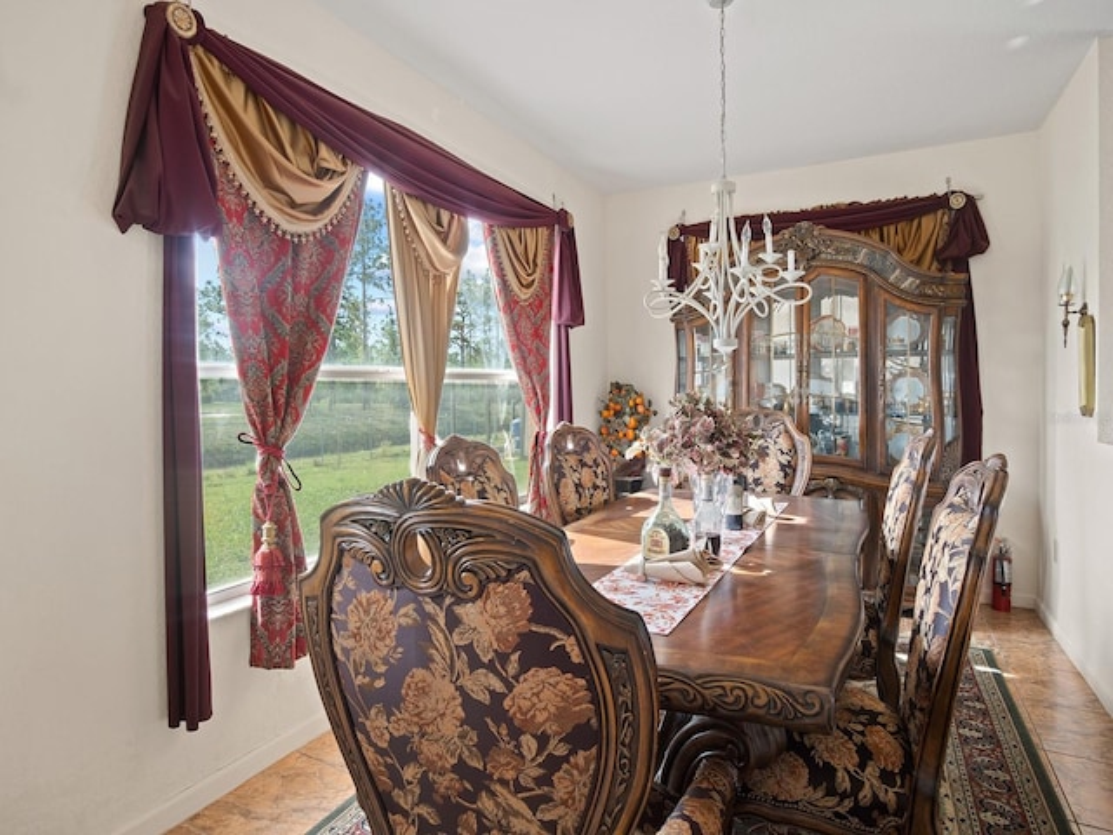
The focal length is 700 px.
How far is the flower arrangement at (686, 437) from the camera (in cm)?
205.5
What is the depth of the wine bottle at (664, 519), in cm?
192.2
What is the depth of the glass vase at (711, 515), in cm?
220.5
